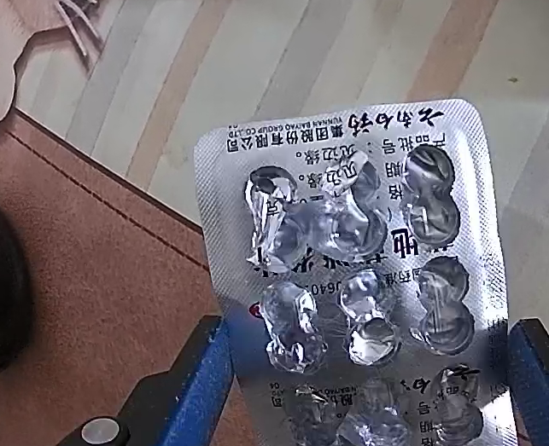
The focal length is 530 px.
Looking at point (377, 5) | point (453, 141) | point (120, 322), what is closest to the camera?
point (453, 141)

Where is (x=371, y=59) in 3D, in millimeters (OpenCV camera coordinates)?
(29, -51, 157)

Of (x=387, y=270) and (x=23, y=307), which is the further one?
(x=23, y=307)

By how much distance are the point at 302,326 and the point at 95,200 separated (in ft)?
0.393

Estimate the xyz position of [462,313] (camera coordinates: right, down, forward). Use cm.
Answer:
(4.0, 2.0, 10.8)

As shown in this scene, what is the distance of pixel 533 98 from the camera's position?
0.138 m

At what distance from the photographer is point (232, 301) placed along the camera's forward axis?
118 millimetres

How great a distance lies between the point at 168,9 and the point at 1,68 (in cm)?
10.3

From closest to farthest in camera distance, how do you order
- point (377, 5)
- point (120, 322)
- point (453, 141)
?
point (453, 141)
point (377, 5)
point (120, 322)

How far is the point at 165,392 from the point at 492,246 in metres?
0.073

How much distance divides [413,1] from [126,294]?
0.474 ft

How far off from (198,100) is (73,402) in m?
0.137

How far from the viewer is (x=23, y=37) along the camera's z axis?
0.221 metres

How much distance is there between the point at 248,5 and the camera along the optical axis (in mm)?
173

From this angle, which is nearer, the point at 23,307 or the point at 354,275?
the point at 354,275

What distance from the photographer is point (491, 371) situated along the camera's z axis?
0.351ft

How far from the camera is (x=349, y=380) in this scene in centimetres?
11.2

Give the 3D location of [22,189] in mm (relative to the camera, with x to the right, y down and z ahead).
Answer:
(-114, -13, 218)

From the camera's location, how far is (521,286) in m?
0.140

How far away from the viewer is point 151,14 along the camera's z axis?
0.190 m

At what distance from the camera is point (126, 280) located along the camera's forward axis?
194mm

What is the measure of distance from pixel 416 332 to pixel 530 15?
102 millimetres

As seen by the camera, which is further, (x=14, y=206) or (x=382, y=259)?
(x=14, y=206)
